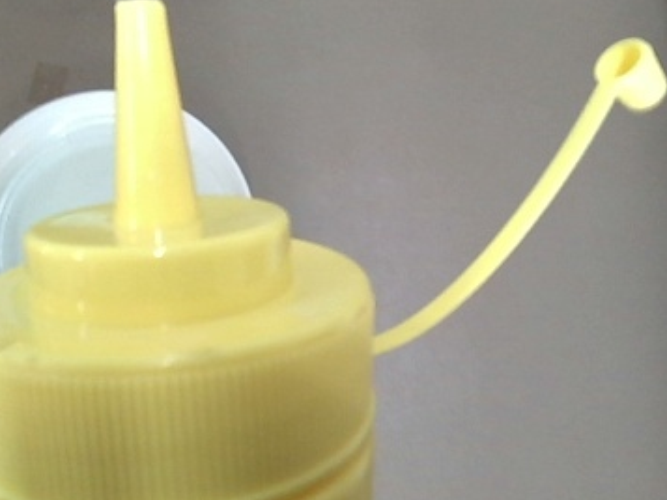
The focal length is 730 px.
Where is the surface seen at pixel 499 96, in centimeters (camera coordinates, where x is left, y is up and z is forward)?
(-10.9, 10.2, 49.8)

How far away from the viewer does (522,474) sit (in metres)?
0.472

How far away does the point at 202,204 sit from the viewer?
0.094m

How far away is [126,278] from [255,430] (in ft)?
0.069

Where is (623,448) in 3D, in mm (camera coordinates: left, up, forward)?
(-184, -128, 478)

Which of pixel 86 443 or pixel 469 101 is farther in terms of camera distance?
pixel 469 101

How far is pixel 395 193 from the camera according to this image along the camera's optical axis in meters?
0.486

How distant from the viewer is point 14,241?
0.462 metres

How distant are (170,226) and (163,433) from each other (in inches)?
0.99

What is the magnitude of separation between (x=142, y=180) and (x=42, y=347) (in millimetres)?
26

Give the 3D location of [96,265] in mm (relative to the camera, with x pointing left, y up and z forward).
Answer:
(26, -2, 76)

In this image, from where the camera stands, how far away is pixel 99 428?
0.230 feet

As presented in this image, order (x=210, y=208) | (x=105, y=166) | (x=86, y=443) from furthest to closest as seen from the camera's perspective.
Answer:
1. (x=105, y=166)
2. (x=210, y=208)
3. (x=86, y=443)

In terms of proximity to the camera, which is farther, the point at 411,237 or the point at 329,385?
the point at 411,237

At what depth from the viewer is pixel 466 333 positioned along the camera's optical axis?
18.88 inches

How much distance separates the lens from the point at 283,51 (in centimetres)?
49.2

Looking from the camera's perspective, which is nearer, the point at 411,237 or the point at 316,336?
the point at 316,336

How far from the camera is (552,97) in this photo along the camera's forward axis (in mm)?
500

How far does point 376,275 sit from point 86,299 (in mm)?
408

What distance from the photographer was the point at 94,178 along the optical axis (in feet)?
1.539

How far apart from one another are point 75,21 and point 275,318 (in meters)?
0.472

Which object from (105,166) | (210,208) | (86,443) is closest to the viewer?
(86,443)

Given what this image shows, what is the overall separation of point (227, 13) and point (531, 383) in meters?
0.319
